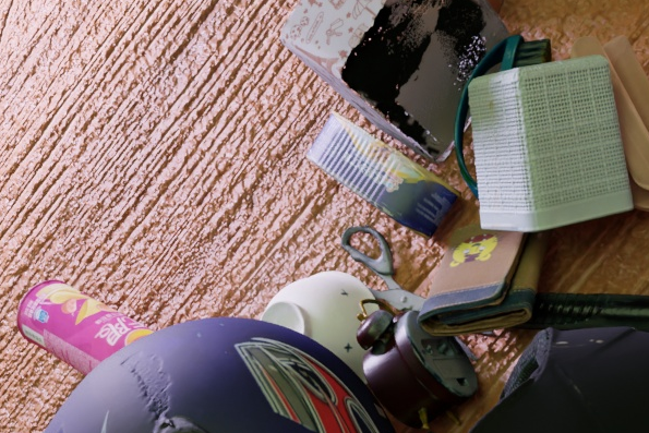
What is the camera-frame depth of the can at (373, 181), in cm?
84.8
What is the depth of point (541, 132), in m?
0.680
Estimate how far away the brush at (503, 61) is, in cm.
80.9
